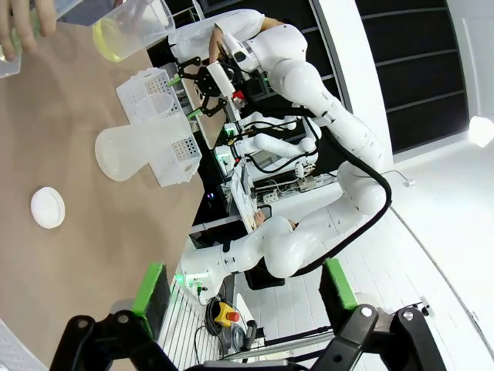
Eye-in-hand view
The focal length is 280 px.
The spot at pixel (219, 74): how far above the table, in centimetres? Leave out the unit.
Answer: 24.1
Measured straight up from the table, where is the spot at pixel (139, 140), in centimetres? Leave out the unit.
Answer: 8.9
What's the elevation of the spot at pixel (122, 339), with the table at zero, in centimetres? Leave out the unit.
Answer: 23.1
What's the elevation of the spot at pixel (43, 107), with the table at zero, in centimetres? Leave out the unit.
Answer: 0.0
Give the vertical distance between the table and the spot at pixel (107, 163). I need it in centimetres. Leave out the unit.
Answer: 1.5
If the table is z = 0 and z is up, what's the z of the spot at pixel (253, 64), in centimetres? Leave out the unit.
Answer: 31.5
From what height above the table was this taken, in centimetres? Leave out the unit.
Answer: 29.9
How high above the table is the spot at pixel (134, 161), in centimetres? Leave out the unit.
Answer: 6.2
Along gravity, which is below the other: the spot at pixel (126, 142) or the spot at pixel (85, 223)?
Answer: spot at pixel (85, 223)
